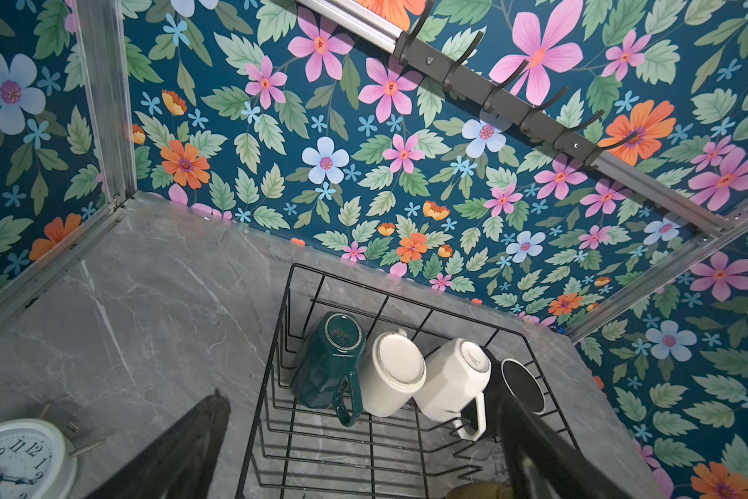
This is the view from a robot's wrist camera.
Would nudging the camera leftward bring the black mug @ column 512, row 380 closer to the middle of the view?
No.

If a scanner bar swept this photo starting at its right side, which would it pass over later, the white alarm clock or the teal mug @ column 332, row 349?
The white alarm clock.

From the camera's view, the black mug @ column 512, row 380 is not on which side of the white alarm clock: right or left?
Left.

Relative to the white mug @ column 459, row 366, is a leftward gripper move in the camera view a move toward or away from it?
Away from.

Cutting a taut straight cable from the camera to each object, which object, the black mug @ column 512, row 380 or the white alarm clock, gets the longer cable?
The black mug.

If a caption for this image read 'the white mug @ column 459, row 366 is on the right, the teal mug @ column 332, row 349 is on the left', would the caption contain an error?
No.

